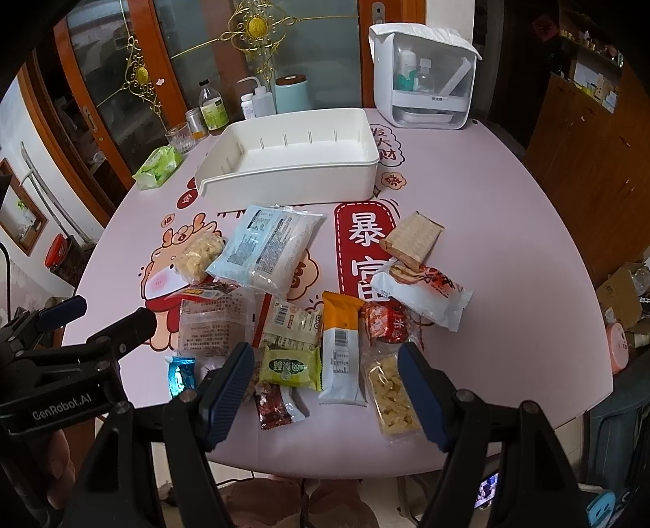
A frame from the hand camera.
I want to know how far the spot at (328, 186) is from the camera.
It's about 36.5 cm away.

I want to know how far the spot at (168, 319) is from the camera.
It's about 31.4 cm away.

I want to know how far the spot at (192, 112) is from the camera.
It's about 54.9 cm away.

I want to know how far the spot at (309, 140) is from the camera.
It's about 50.8 cm away.

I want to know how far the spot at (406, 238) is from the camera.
It's about 31.1 cm away.

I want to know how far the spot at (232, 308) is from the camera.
It's about 27.1 cm away.

